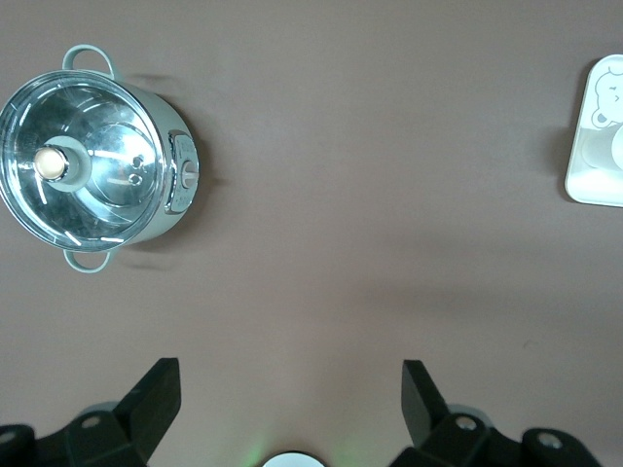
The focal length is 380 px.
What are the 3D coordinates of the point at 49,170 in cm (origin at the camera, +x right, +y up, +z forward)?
(-31.8, 8.0, 44.9)

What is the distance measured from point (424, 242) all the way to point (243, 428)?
0.476 m

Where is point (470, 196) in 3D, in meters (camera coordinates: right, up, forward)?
(0.253, 0.068, 0.610)

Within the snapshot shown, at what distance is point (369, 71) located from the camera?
58.8 centimetres

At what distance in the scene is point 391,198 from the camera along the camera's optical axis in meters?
0.617

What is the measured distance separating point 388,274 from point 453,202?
0.518 ft

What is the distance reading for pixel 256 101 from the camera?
1.984 feet

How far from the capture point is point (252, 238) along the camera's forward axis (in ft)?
2.104

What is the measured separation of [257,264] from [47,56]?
1.583 ft

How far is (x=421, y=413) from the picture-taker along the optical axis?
12.2cm

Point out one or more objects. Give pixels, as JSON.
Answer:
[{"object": "glass lid", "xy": [92, 161]}]

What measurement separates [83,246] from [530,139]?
685 millimetres

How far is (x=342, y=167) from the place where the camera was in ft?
2.015

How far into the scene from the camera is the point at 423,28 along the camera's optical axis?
574 mm

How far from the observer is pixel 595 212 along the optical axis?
23.77 inches

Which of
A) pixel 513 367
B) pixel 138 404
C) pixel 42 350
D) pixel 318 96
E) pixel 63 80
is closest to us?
pixel 138 404

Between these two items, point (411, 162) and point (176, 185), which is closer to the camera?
point (176, 185)

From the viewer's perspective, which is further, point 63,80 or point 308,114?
point 308,114
